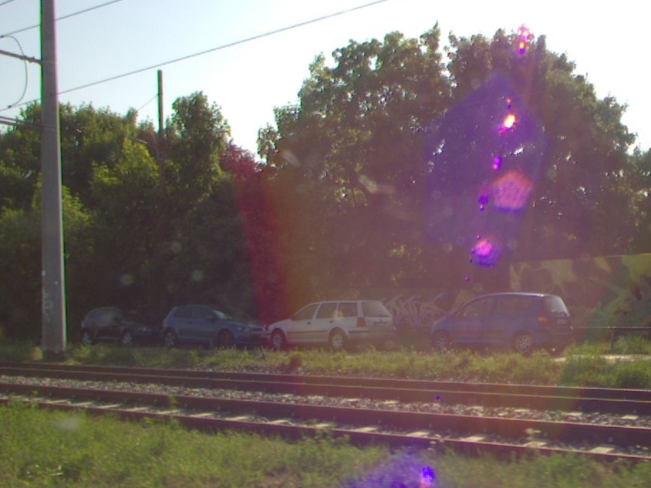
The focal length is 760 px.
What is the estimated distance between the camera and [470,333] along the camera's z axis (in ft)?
60.7

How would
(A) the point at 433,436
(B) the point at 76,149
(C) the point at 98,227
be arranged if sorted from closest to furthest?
1. (A) the point at 433,436
2. (C) the point at 98,227
3. (B) the point at 76,149

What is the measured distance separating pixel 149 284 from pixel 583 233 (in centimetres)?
2090

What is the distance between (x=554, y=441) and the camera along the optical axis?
6577 millimetres

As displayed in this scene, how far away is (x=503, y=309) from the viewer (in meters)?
18.4

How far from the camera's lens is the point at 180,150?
31742 millimetres

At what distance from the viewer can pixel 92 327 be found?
1163 inches

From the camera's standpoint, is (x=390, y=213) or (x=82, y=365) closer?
(x=82, y=365)

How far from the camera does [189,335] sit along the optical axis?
84.9 feet

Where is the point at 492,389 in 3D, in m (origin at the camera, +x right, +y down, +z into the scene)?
(2.44, 2.04, 10.74)

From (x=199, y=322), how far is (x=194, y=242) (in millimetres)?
4181

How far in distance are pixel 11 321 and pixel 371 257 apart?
18848mm

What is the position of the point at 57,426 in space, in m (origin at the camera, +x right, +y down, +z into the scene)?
(-2.13, 1.44, 6.47)

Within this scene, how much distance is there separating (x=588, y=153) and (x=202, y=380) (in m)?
30.4

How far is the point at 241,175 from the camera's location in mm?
36370

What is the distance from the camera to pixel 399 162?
32098 millimetres

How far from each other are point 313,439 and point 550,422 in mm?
2196

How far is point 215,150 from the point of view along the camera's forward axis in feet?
106

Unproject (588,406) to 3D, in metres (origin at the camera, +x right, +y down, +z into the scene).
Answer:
(2.99, 1.78, 8.22)

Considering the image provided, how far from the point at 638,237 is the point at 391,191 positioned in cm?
1704

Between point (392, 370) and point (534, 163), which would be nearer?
point (392, 370)

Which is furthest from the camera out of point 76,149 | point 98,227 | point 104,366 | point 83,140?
point 83,140

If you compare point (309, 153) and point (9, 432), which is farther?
point (309, 153)
